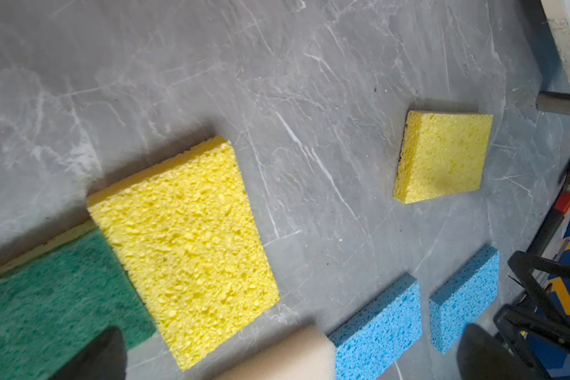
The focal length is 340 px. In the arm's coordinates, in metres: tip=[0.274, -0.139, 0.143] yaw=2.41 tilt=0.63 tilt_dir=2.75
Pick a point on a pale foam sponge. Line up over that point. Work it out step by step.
Pale foam sponge: at (174, 220)
Where the gripper would land: (178, 203)
Gap right in the picture ≈ -0.002 m
Gap up in the picture ≈ -0.010 m
Picture right, in the arm's axes = (cos(yaw), sin(yaw)) = (cos(2.41), sin(2.41)) = (-0.744, 0.668)
Picture up, in the arm's axes = (-sin(yaw), cos(yaw)) = (-0.668, -0.744)
Move = gap right × picture right + gap up × picture up = -0.002 × (-0.744, 0.668) + (-0.010) × (-0.668, -0.744) = (0.008, 0.006) m
New position = tip + move = (0.274, -0.139) + (0.008, 0.006) = (0.282, -0.133) m
Length of the move = √(0.008² + 0.006²) = 0.010 m
Already lined up (within 0.02 m)? 0.010 < 0.02, so yes
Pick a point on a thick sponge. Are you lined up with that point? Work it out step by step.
Thick sponge: at (446, 139)
Where the gripper would land: (178, 203)
Gap right in the picture ≈ 0.239 m
Gap up in the picture ≈ 0.000 m
Picture right, in the arm's axes = (cos(yaw), sin(yaw)) = (cos(2.41), sin(2.41)) = (-0.744, 0.668)
Picture up, in the arm's axes = (-sin(yaw), cos(yaw)) = (-0.668, -0.744)
Move = gap right × picture right + gap up × picture up = 0.239 × (-0.744, 0.668) + 0.000 × (-0.668, -0.744) = (-0.178, 0.160) m
New position = tip + move = (0.274, -0.139) + (-0.178, 0.160) = (0.096, 0.021) m
Length of the move = √((-0.178)² + 0.160²) = 0.239 m
Lined up (within 0.02 m)? 0.239 ≥ 0.02, so no
